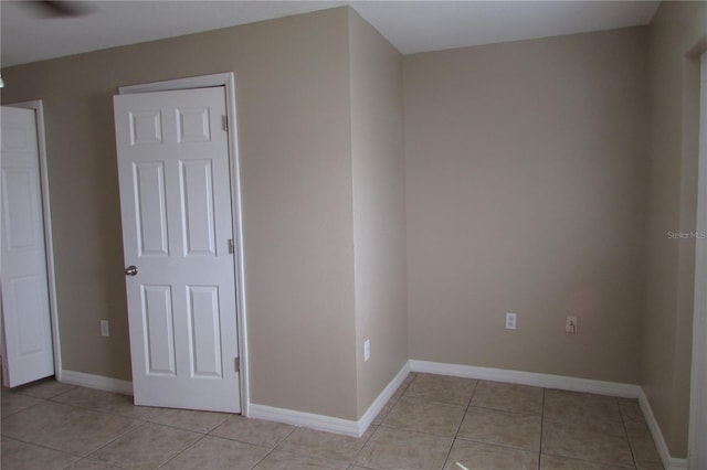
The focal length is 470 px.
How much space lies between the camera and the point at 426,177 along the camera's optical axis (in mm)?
3438

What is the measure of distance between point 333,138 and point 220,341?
1.44 meters

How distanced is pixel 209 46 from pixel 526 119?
2.09 m

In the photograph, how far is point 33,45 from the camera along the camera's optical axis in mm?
3041

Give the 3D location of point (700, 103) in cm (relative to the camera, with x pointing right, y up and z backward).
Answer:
(153, 58, -206)

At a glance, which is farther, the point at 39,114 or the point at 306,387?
the point at 39,114

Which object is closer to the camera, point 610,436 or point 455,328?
point 610,436

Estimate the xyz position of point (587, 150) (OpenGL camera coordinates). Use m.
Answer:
(1.51, 0.55, -3.04)

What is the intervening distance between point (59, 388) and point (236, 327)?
5.40 feet

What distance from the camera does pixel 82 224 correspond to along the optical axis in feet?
11.1

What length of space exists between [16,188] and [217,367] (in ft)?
6.54

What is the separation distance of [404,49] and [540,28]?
2.90ft

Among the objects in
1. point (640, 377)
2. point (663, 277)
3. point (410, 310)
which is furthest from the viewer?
point (410, 310)

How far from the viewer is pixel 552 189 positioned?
3.12m

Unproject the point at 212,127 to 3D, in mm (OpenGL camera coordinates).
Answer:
(-845, 647, -2811)

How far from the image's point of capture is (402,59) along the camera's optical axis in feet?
11.2

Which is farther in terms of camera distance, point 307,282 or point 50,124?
point 50,124

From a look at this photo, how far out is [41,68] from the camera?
3.40m

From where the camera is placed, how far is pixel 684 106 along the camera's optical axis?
2.11 metres

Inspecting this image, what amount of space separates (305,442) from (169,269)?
1353 millimetres

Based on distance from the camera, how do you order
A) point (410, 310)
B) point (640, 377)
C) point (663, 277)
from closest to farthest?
point (663, 277) → point (640, 377) → point (410, 310)

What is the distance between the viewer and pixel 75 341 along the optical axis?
138 inches

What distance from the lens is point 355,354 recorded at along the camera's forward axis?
264cm
